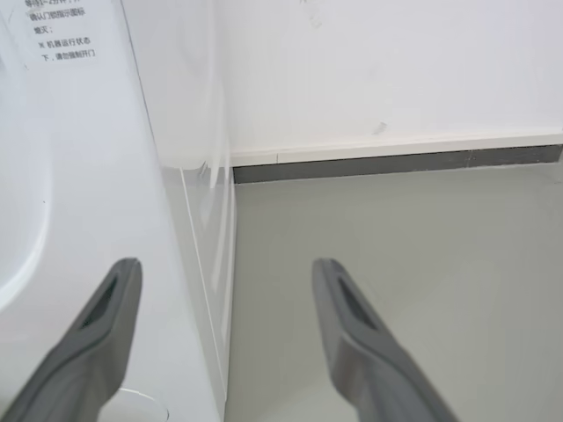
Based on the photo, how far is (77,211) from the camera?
0.286 m

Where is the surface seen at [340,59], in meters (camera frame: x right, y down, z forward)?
(0.105, -0.281, 0.847)

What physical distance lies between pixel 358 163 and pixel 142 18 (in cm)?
76.5

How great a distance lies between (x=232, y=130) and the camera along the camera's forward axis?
93.0 cm

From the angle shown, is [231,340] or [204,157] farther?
[231,340]

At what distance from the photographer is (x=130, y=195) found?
282 mm

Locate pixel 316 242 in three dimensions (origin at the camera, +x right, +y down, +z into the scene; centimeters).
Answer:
(6.2, 5.8, 82.5)

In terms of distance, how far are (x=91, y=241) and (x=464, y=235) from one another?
0.699 meters

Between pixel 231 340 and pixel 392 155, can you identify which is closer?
pixel 231 340

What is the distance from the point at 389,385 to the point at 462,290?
0.696m

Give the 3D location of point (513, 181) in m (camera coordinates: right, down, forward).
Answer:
(0.464, -0.058, 0.949)

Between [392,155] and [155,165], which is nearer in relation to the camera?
[155,165]

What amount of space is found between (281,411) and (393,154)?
59.2cm

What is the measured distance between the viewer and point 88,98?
0.241m

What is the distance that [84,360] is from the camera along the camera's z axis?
0.242 ft

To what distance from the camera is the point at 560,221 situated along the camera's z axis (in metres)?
0.842

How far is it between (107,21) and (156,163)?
0.283 feet

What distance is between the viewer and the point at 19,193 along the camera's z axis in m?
0.298

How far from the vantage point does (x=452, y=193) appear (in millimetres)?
925

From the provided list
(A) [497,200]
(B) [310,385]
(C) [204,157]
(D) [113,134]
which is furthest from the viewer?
(A) [497,200]

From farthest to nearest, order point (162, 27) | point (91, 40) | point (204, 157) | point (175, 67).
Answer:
point (204, 157) → point (175, 67) → point (162, 27) → point (91, 40)

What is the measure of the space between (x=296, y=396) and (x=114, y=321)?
539 millimetres

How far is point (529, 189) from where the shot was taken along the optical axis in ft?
3.039
